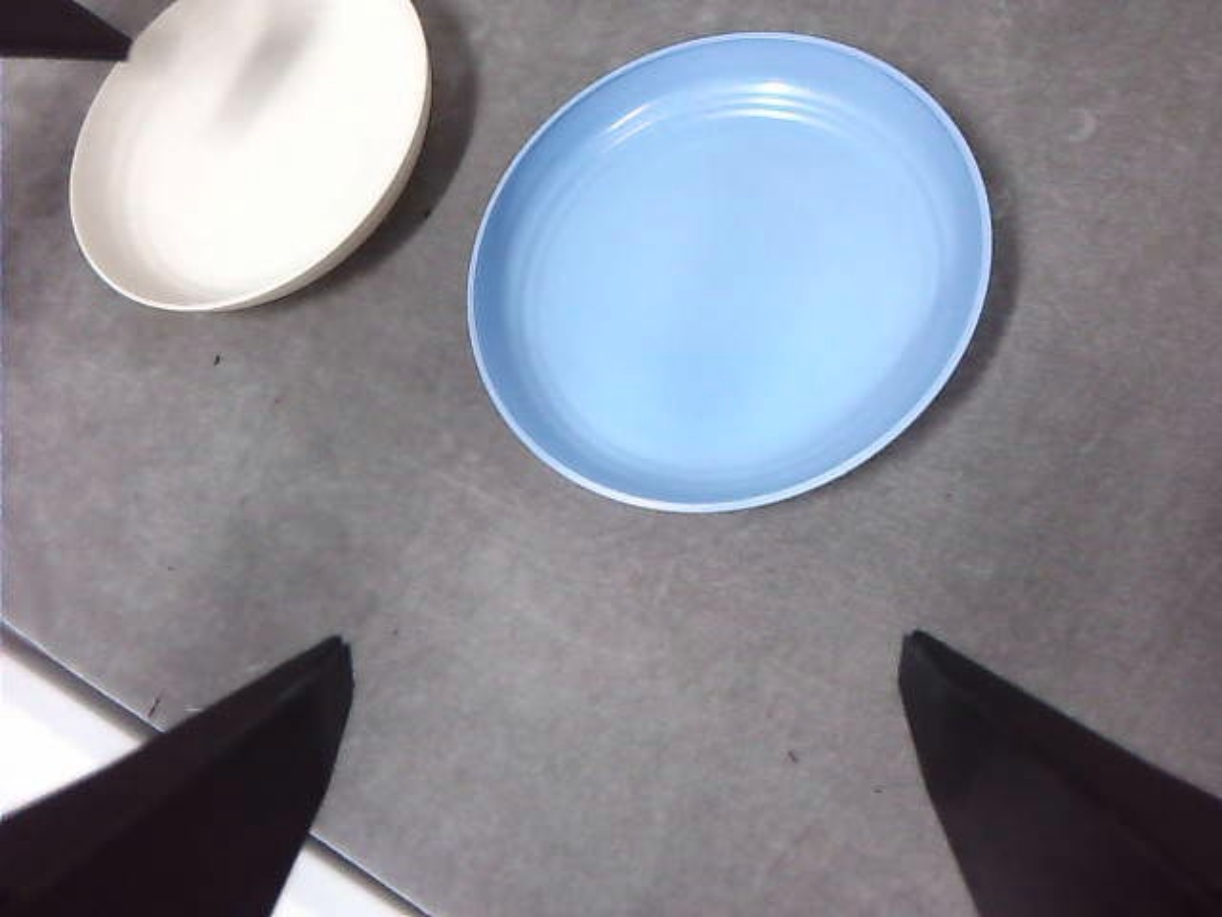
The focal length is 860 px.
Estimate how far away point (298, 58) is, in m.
0.440
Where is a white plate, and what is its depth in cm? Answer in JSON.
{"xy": [249, 144], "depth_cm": 43.7}
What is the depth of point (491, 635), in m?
0.337
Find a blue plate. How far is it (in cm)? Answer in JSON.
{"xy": [730, 268], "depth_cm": 35.1}
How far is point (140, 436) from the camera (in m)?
0.413
